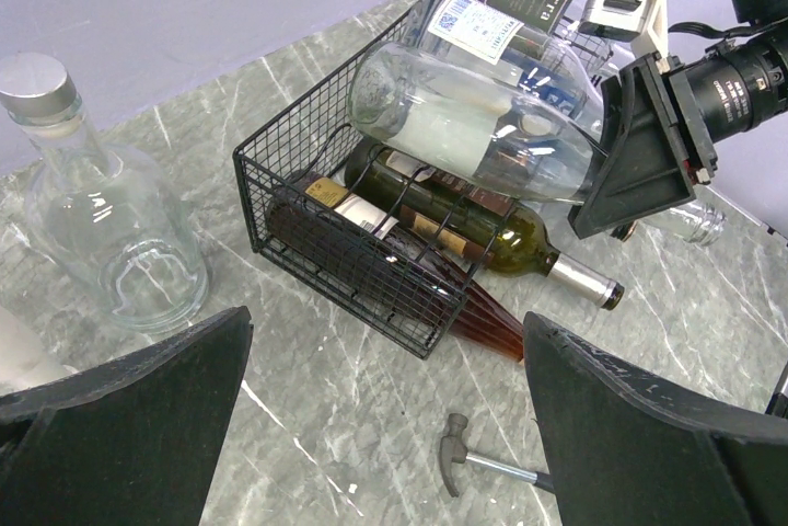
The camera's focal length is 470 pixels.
**Would you say the silver cap at x=27, y=77 or the small hammer at x=452, y=449 is farther from the gripper's fingertips?**
small hammer

**To bring the silver cap at x=27, y=77 to the green bottle at x=488, y=213, is the motion to the right or to the left in the image?**
right

**On screen, relative to the green bottle at x=488, y=213, is the small hammer at x=452, y=449 up or down?**
down

**The green bottle at x=488, y=213 is fixed. To meet it, should the silver cap at x=27, y=77 go farther from the camera or closer to the camera? Reply with one of those two words.**
farther

